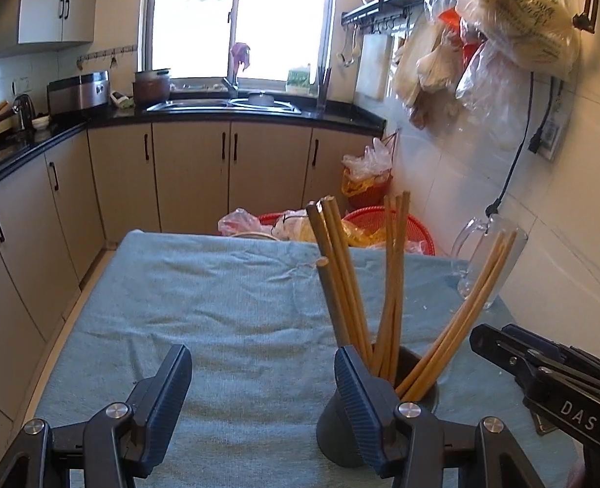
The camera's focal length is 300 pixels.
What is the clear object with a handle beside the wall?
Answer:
It is a transparent jug or pitcher.
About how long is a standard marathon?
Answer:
A standard marathon is about 42.2 kilometres long.
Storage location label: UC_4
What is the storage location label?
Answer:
UC_4
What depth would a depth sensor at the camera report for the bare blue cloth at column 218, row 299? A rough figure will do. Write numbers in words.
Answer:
fifteen inches
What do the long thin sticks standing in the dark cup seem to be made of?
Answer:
Wood or bamboo
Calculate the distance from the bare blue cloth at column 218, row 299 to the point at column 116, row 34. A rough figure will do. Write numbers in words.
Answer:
seventy-six inches
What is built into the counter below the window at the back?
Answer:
It is a kitchen sink with a tap.
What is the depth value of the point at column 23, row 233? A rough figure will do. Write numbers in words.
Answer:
twenty-nine inches
